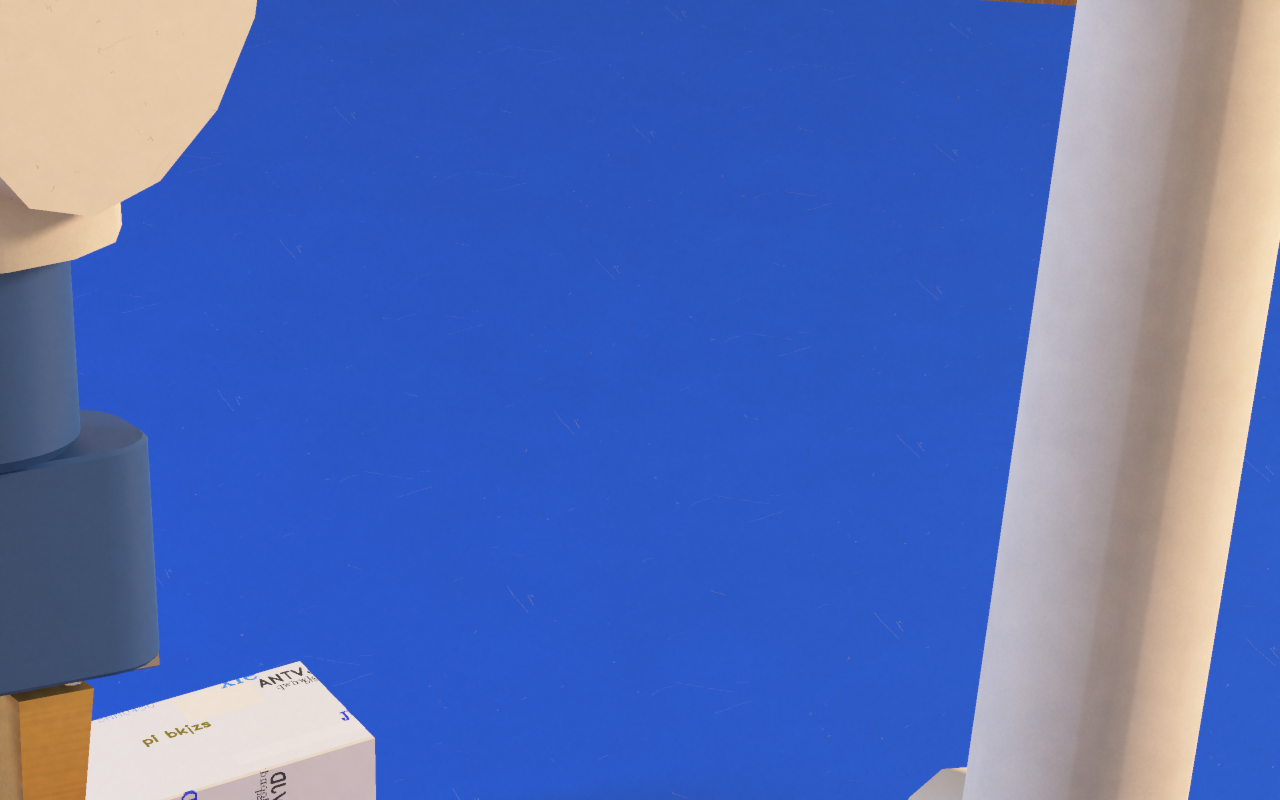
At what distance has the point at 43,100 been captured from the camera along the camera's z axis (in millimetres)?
943

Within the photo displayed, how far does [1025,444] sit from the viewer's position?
149.5 centimetres

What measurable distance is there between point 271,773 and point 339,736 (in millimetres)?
34

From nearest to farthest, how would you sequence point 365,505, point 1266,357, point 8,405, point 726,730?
point 8,405 → point 726,730 → point 365,505 → point 1266,357

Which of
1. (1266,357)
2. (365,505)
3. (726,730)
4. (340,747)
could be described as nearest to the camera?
(340,747)

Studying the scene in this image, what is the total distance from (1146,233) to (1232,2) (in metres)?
0.082

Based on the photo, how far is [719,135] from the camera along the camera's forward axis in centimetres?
242.4

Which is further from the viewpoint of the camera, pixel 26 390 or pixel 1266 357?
pixel 1266 357

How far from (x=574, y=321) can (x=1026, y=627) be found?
2.463 feet

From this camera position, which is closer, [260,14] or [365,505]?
[365,505]

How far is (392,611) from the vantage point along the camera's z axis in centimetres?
197.8

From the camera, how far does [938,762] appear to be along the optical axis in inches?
73.88

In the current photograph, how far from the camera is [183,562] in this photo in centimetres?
201.3

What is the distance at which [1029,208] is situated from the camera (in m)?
2.349

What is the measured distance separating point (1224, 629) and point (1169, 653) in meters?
0.484

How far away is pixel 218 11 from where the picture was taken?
98.6cm

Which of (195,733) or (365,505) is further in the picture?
(365,505)

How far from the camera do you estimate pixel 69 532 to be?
3.299 feet

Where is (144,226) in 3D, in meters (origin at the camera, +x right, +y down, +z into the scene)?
(-0.259, -0.091, 2.315)

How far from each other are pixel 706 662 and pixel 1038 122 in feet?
1.967

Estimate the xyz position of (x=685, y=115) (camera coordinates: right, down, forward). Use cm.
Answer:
(2.5, -15.7, 244.6)

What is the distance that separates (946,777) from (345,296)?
2.420 feet

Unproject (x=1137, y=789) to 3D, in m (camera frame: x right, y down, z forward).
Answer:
(0.170, 0.133, 1.515)
